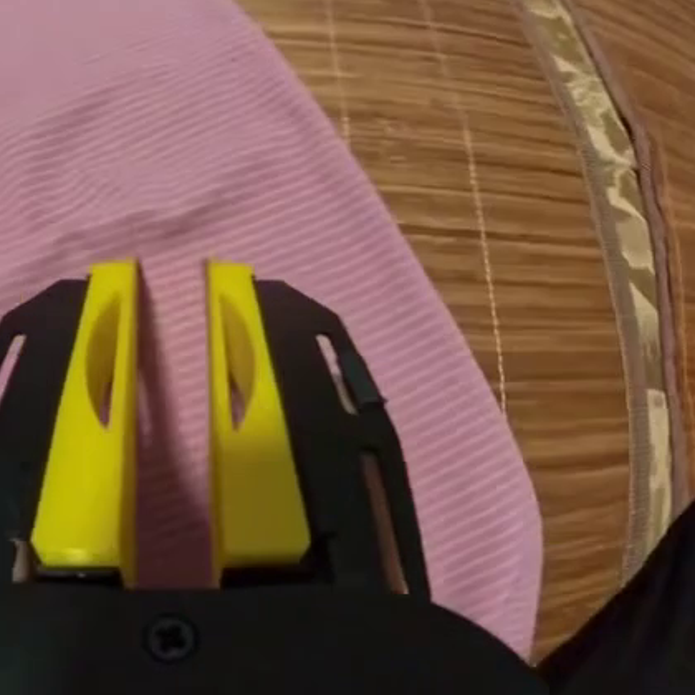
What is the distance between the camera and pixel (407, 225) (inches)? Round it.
About 8 inches.
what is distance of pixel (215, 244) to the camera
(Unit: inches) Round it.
About 7 inches.
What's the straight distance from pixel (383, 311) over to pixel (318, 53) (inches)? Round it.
About 6 inches.
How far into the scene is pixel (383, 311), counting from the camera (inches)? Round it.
About 8 inches.
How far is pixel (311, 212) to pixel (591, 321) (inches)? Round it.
About 6 inches.
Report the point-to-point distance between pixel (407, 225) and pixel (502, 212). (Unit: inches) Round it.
About 2 inches.
